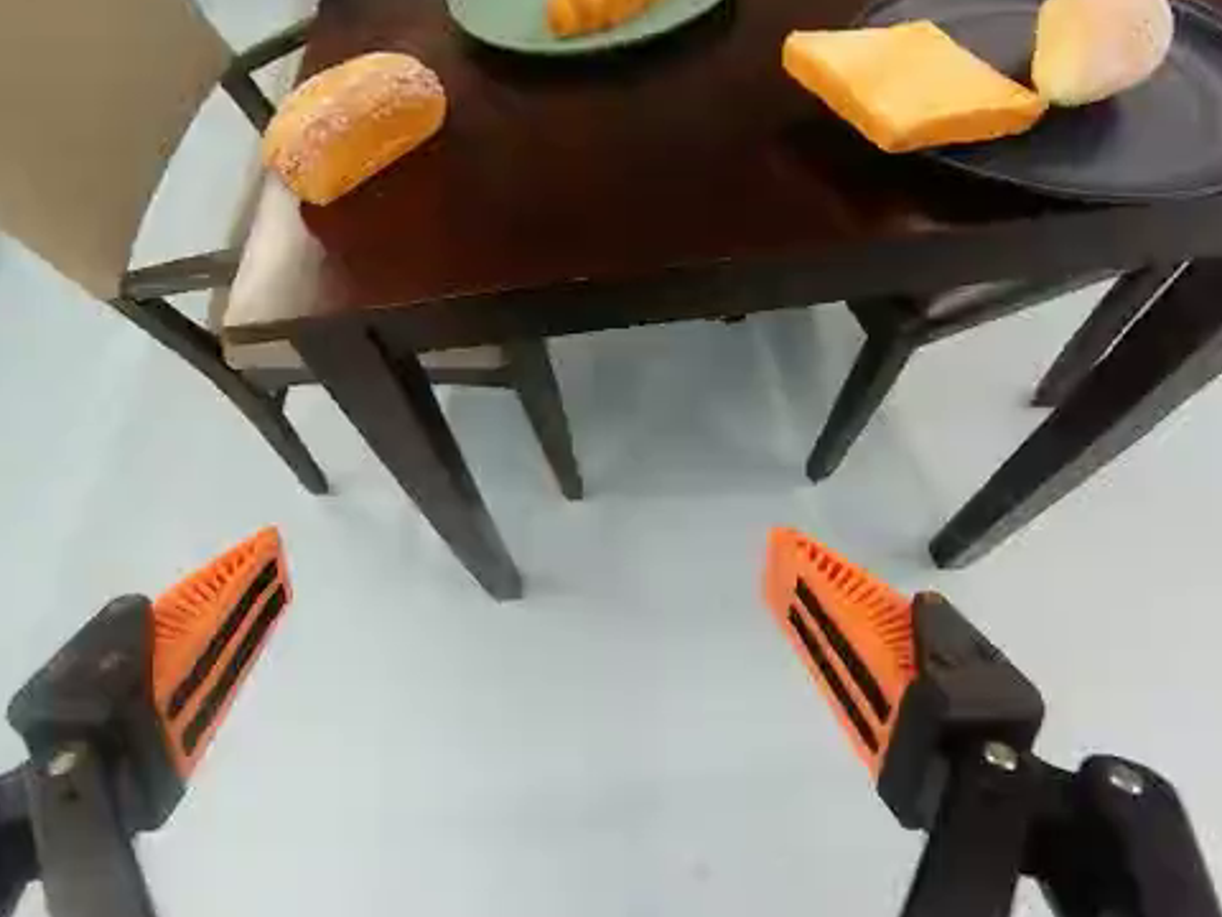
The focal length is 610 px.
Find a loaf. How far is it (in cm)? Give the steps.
Position in the image: (355, 123)
Opposite edges: (275, 172), (430, 69)
Span in pixels = sqrt((430 - 275)**2 + (172 - 69)**2) = 186 px
Real span ~ 13.0 cm
Distance from the camera = focal length * real span / span in pixels = 610 * 13.0 / 186 = 42.6 cm
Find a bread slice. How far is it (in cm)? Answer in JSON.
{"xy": [910, 85], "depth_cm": 35.0}
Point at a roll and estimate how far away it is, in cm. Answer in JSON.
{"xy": [1101, 31], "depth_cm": 32.3}
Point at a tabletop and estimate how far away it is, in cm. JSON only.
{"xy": [576, 174], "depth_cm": 40.7}
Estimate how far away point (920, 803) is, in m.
0.112
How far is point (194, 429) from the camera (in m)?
1.294
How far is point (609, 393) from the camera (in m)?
1.157
